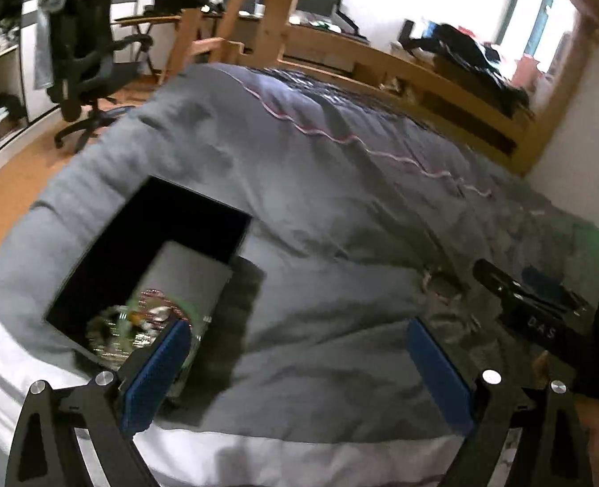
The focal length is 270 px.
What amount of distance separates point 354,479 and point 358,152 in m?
0.46

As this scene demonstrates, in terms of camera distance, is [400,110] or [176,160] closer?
[176,160]

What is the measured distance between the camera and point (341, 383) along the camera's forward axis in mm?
202

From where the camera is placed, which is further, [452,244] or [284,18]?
[284,18]

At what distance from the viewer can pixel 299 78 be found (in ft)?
2.54

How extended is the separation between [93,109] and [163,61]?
3.266ft

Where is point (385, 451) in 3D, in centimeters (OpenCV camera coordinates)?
(7.3, 17.7, 17.5)

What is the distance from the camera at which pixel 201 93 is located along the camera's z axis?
1.048 feet

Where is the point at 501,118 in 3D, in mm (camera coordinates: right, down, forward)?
(754, -469, 739)

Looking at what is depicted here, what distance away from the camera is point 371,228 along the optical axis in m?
0.35

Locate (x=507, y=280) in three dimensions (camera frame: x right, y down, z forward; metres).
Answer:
(0.149, 0.026, 0.154)

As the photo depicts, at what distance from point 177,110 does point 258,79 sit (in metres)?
0.25

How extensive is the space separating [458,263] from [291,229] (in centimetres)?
24.8

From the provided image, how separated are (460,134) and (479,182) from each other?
40.9 cm

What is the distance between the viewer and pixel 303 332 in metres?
0.25

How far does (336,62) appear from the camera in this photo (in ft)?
5.34

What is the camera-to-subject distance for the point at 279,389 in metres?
0.19

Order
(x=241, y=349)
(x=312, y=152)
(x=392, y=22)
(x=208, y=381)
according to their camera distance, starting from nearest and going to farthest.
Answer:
(x=208, y=381) < (x=241, y=349) < (x=312, y=152) < (x=392, y=22)

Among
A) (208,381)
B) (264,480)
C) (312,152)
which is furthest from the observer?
(312,152)

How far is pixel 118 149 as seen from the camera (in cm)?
25.3

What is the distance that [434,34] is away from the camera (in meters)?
0.84

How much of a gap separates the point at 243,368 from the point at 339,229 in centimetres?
20.7

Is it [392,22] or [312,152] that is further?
[392,22]
